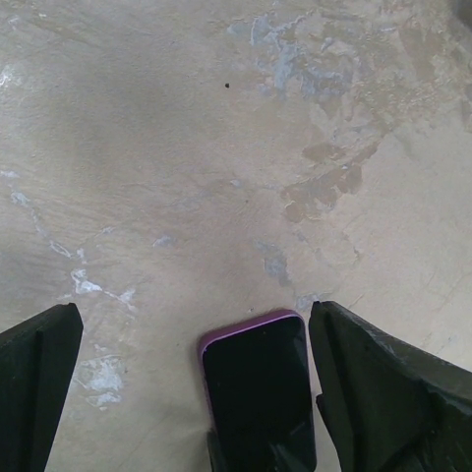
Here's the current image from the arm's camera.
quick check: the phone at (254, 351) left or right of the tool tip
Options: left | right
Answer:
right
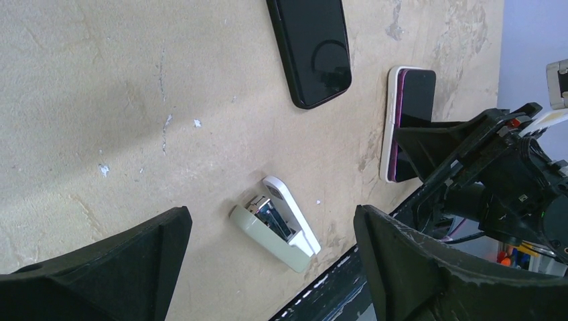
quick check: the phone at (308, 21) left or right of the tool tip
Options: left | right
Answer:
right
